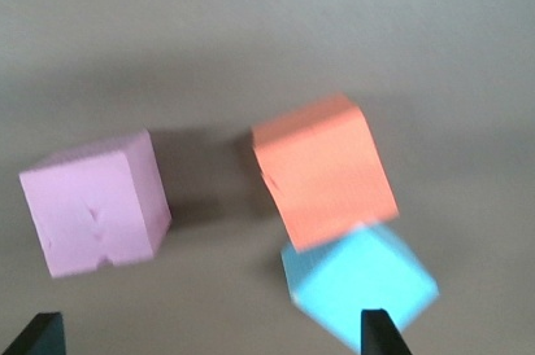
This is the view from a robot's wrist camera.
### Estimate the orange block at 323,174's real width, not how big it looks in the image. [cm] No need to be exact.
I'd put it at 6 centimetres.

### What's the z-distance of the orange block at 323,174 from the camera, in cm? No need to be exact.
I'd say 26 centimetres.

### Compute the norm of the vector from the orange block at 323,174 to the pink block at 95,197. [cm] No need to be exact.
My estimate is 12 centimetres.

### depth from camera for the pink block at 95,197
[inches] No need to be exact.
It's about 11 inches away.

